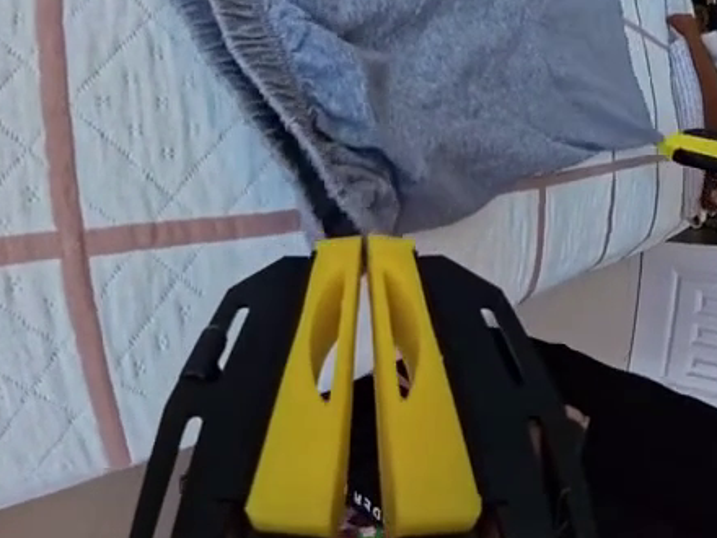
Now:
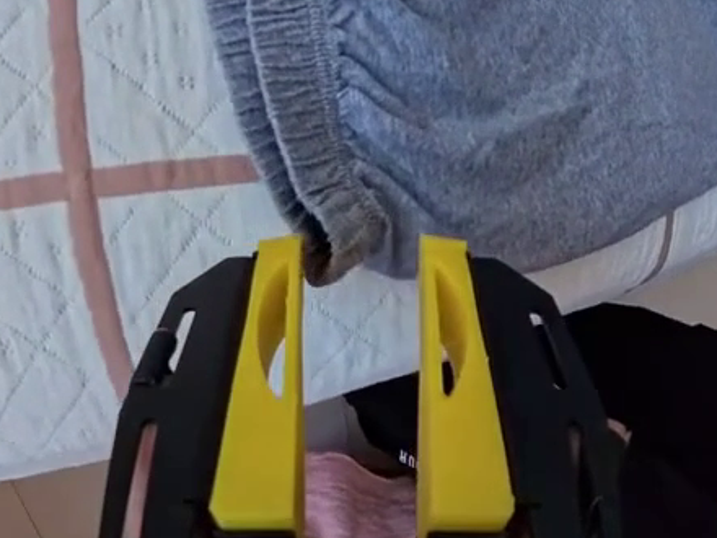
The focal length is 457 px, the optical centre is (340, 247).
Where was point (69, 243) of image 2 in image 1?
[62, 297]
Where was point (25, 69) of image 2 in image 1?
[18, 131]
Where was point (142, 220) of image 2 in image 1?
[128, 276]
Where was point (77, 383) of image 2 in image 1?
[64, 421]
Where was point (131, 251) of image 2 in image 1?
[118, 303]
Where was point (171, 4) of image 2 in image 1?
[154, 79]
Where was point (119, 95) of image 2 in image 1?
[108, 162]
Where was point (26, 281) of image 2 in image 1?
[20, 332]
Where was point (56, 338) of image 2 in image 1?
[46, 382]
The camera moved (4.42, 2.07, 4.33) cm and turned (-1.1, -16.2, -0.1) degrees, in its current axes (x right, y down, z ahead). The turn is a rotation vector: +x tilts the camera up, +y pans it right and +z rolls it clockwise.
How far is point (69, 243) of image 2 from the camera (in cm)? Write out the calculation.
Same point in image 1: (62, 297)
Lens distortion: too large to triangulate
Depth by eye: about 17.6 cm
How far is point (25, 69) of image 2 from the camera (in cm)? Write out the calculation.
Same point in image 1: (18, 131)
Lens distortion: too large to triangulate
Depth by eye: about 15.9 cm
